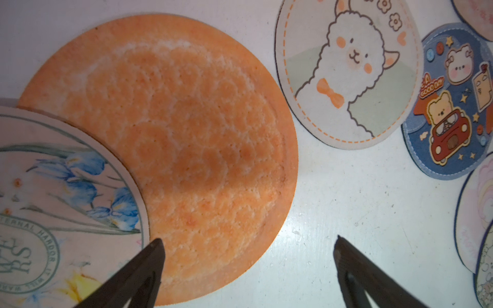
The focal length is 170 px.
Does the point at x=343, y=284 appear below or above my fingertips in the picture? Below.
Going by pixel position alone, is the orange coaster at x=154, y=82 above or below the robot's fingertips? Above.
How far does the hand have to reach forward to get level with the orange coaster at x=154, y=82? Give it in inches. 3.1 inches.
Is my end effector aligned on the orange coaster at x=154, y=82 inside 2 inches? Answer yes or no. No.
